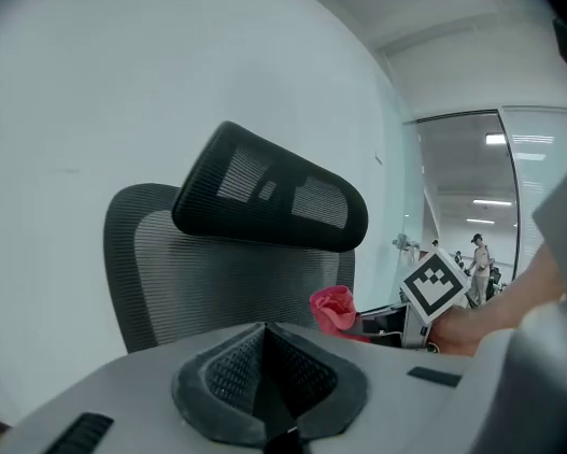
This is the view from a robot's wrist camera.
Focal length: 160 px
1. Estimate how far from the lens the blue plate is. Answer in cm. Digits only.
not in this picture
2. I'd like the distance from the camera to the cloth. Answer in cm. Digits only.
23.6
